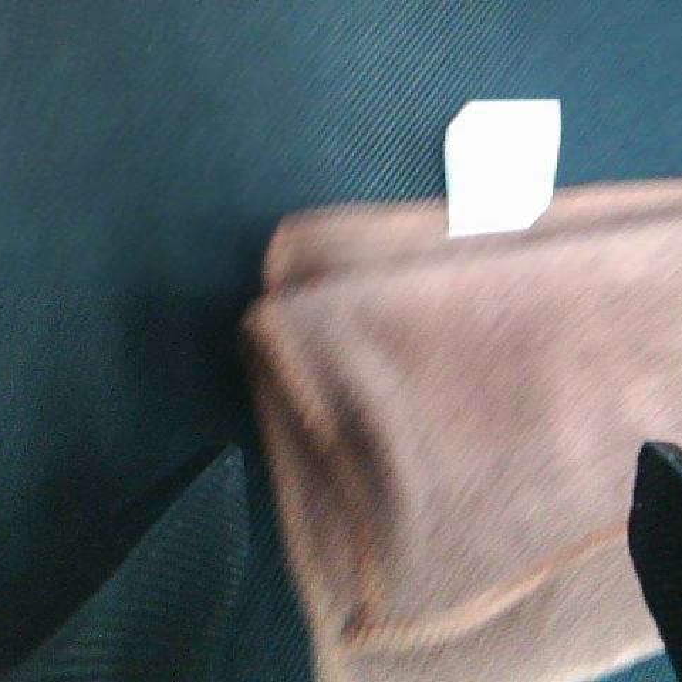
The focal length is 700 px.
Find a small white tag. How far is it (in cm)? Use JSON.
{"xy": [500, 141], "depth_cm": 20.0}
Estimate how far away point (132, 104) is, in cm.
16.8
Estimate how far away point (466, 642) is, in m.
0.174
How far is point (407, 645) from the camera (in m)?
0.169
